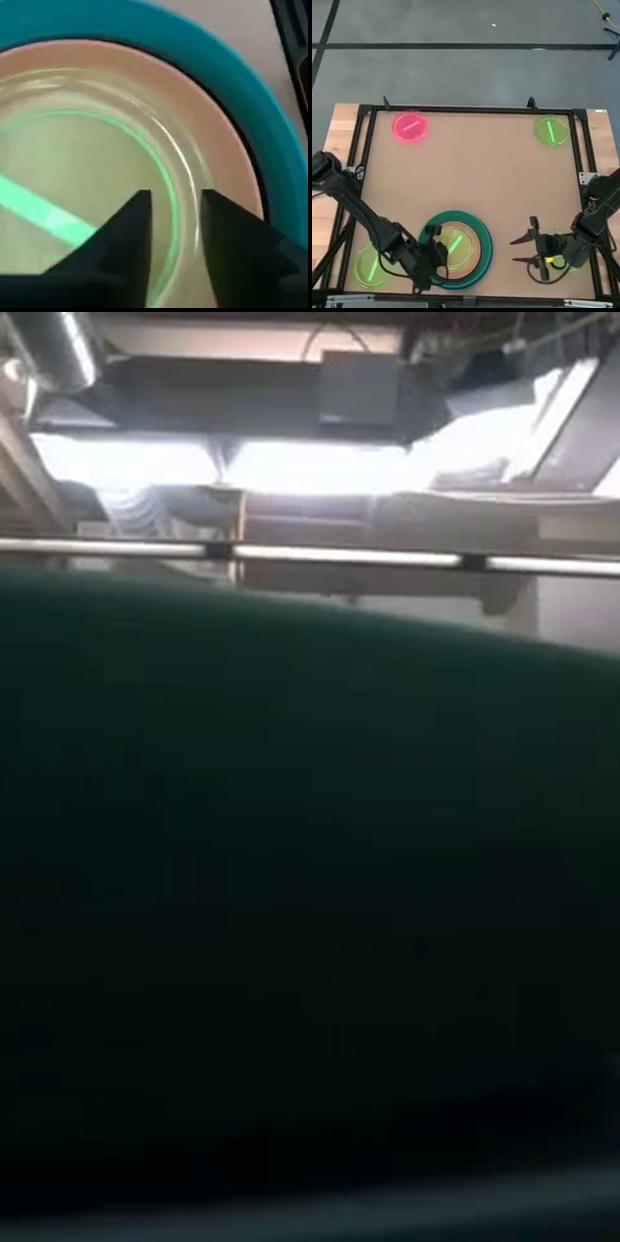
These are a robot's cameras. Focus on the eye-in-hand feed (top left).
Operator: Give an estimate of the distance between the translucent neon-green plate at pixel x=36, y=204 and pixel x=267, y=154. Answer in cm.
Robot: 12.6
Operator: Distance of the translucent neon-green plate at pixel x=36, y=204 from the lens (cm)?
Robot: 18.8
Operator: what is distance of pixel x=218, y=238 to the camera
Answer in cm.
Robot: 8.7
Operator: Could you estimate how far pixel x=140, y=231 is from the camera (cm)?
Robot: 7.8
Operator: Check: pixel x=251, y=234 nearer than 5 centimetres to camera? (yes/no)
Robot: No.
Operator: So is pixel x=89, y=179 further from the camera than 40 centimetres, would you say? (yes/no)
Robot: No.
